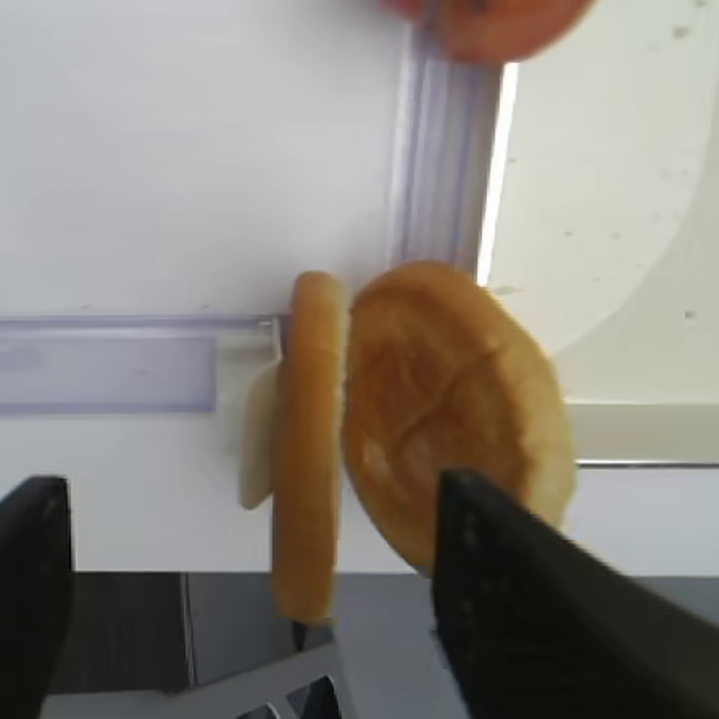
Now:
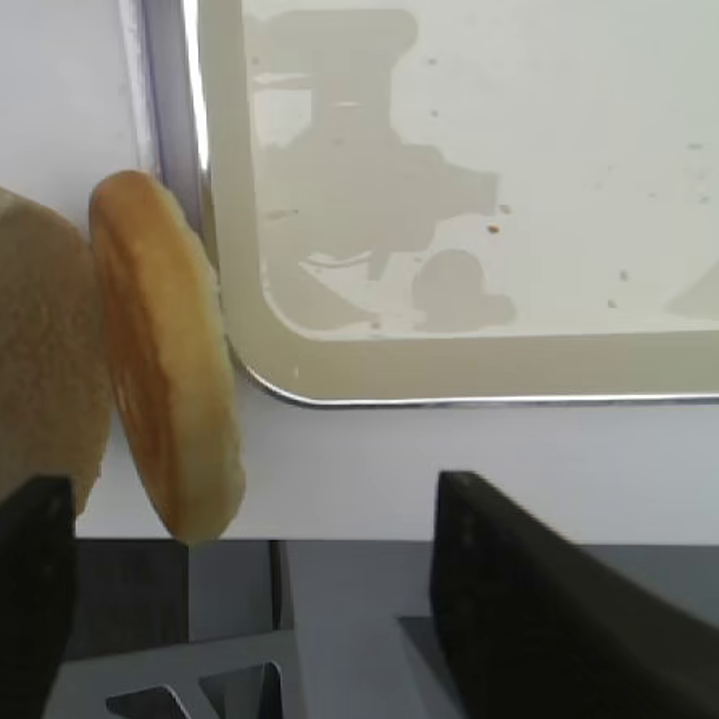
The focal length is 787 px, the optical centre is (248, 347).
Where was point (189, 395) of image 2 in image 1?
[549, 475]
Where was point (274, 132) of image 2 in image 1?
[513, 223]
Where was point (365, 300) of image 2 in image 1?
[567, 369]
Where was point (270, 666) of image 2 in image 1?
[323, 680]
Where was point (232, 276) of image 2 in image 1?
hidden
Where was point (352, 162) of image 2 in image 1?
[577, 251]
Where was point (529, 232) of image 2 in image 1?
[716, 319]
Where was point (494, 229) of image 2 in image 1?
[687, 315]
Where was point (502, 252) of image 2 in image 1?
[691, 334]
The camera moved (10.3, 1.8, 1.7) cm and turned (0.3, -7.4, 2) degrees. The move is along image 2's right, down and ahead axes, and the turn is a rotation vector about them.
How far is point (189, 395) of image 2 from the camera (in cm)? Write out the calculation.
Same point in image 1: (549, 475)
Lens distortion: small
Corrected for the turn = (549, 475) rotated by (-0.3, 7.4, -2) degrees = (677, 474)
Disparity in x = 677 - 189 = 488 px
Pixels from centre = 677 - 248 = 429 px
Depth = (focal length * move right - pixels from centre * move ahead) / disparity = (787 * 10.3 - 429 * 1.7) / 488 = (8106.1 - 729.3) / 488 = 7376.8 / 488 = 15.1 cm
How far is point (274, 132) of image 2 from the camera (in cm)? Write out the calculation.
Same point in image 1: (513, 223)
Lens distortion: small
Corrected for the turn = (513, 223) rotated by (-0.3, 7.4, -2) degrees = (627, 209)
Disparity in x = 627 - 274 = 353 px
Pixels from centre = 627 - 248 = 379 px
Depth = (focal length * move right - pixels from centre * move ahead) / disparity = (787 * 10.3 - 379 * 1.7) / 353 = (8106.1 - 644.3) / 353 = 7461.8 / 353 = 21.1 cm
